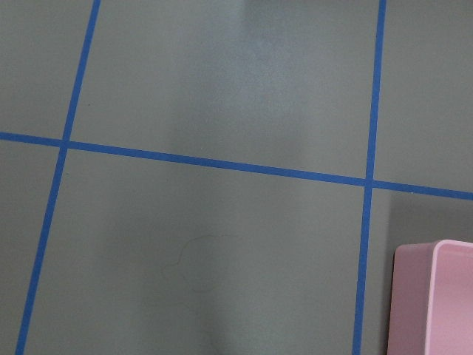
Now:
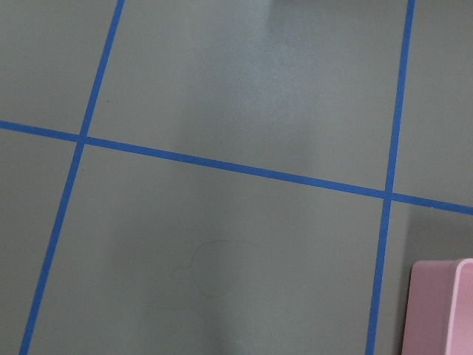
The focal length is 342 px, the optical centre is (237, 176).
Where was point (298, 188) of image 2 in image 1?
[281, 180]
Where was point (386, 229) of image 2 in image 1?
[368, 216]
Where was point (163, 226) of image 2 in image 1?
[150, 225]
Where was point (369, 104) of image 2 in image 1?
[346, 95]
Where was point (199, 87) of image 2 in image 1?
[179, 86]
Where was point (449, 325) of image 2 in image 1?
[429, 305]
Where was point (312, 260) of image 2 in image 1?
[297, 250]
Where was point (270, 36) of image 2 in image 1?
[247, 32]
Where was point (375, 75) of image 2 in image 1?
[352, 66]
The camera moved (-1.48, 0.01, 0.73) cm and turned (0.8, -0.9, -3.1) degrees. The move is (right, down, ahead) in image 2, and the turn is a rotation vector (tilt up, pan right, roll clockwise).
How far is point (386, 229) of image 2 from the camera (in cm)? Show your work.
In image 1: (368, 216)
Lens distortion: small
Corrected for the turn = (368, 216) rotated by (-0.8, 0.9, 3.1) degrees = (372, 228)
Shift in x = 372 − 386 = -14 px
Pixels from centre = 372 − 237 = 135 px
Depth = (focal length × move right − pixels from centre × move ahead) ÷ shift = (342 × (-1.48) − 135 × 0.73) ÷ (-14) = (-506.16 − 98.55) ÷ (-14) = -604.71 ÷ (-14) = 43.2 cm
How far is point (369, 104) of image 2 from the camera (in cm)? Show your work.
In image 1: (346, 95)
Lens distortion: small
Corrected for the turn = (346, 95) rotated by (-0.8, 0.9, 3.1) degrees = (356, 106)
Shift in x = 356 − 369 = -13 px
Pixels from centre = 356 − 237 = 119 px
Depth = (focal length × move right − pixels from centre × move ahead) ÷ shift = (342 × (-1.48) − 119 × 0.73) ÷ (-13) = (-506.16 − 86.87) ÷ (-13) = -593.03 ÷ (-13) = 45.6 cm
